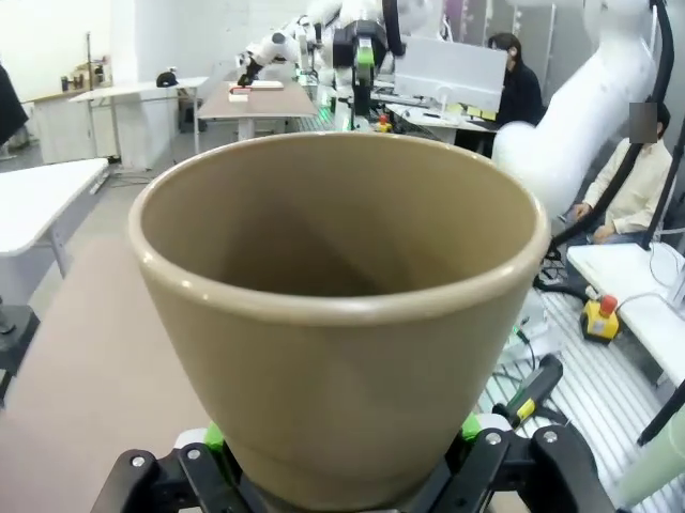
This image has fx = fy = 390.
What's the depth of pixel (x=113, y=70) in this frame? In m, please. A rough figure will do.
2.82 metres
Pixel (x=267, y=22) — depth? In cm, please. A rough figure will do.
424 centimetres
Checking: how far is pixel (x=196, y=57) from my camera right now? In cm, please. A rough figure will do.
410 centimetres
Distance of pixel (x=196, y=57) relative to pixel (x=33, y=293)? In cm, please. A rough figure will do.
356 centimetres
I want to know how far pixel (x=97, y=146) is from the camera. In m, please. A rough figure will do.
3.11 metres
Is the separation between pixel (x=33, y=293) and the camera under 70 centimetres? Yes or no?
no
